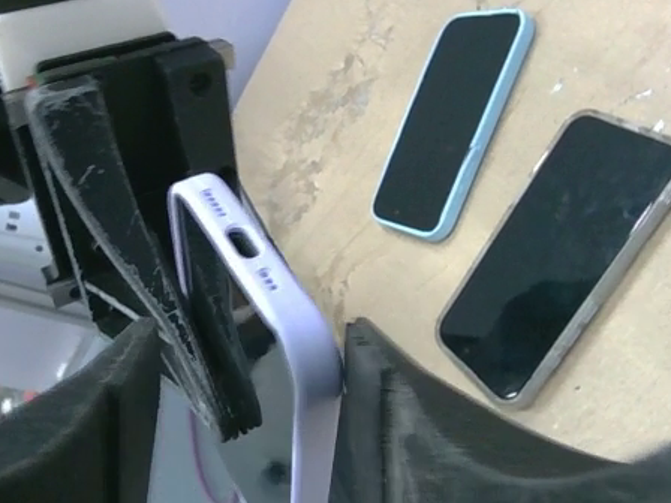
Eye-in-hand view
- The light-blue-cased phone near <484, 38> is on the left or the right of the end effector?
= right
- The phone case near <432, 235> is on the left or the right of the end effector?
= right
- How far does the TCP still need to travel forward to reach the level of the light-blue-cased phone? In meters, please. Roughly is fine. Number only.
= 0.29
- Estimate how much forward motion is left before the fingertips draw level with the phone case near <432, 235>. In meters, please. Roughly is fine. Number only.
= 0.19
